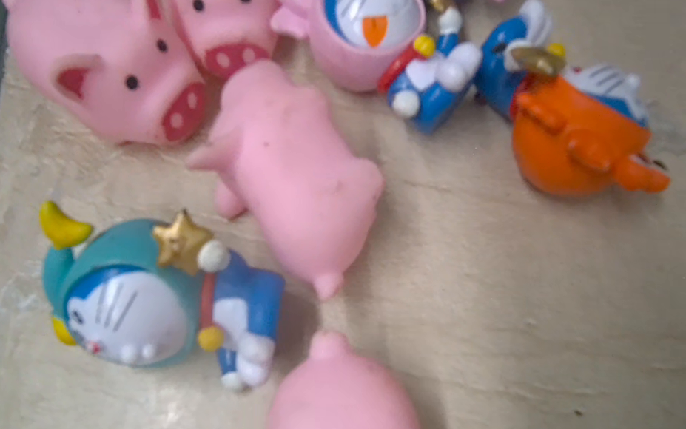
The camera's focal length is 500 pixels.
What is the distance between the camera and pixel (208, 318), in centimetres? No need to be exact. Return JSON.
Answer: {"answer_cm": 10}
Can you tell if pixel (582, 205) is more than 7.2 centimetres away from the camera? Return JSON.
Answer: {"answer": true}
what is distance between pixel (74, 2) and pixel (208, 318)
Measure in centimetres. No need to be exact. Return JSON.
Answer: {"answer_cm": 8}
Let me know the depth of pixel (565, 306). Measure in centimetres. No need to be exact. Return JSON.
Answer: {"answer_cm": 11}
